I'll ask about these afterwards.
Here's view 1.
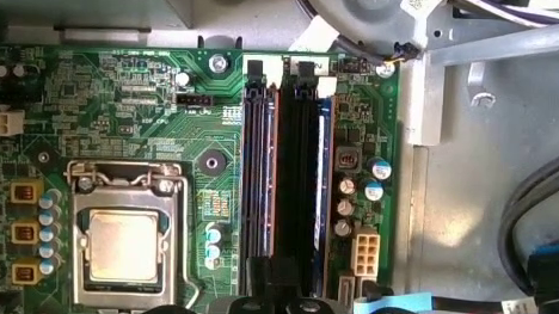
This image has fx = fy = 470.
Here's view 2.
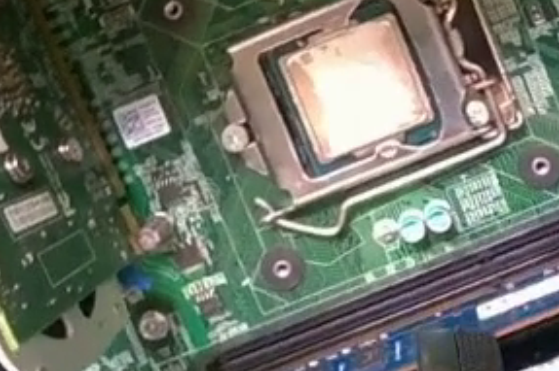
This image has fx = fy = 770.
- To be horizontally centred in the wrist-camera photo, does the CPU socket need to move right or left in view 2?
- Left
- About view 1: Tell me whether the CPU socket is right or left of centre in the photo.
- Left
